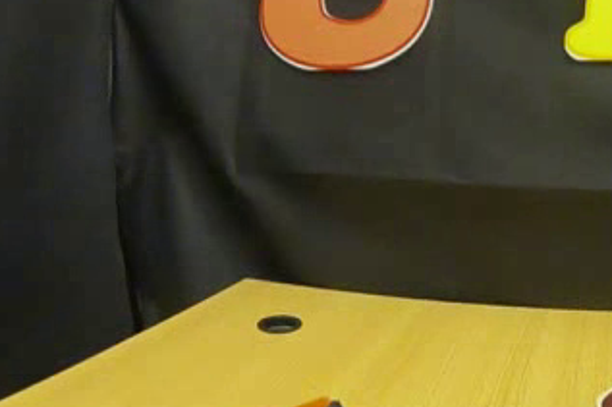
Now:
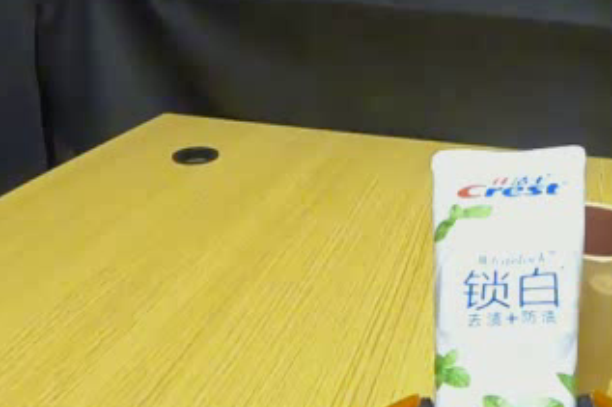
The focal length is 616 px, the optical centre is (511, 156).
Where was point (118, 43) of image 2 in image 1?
[200, 216]
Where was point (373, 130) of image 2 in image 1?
[449, 298]
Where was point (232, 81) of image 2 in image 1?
[312, 256]
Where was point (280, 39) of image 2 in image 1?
[355, 209]
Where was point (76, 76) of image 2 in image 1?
[160, 244]
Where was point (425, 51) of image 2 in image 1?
[496, 219]
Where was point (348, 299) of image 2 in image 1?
out of view
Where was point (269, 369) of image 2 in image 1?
out of view
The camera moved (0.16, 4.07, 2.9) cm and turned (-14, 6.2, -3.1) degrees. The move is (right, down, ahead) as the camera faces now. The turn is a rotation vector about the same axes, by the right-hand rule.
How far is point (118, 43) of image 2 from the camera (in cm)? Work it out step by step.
Match in image 1: (200, 216)
Lens distortion: too large to triangulate
Depth ≈ 66.9 cm
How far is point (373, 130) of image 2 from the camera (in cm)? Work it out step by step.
Match in image 1: (449, 298)
Lens distortion: too large to triangulate
Depth ≈ 71.7 cm
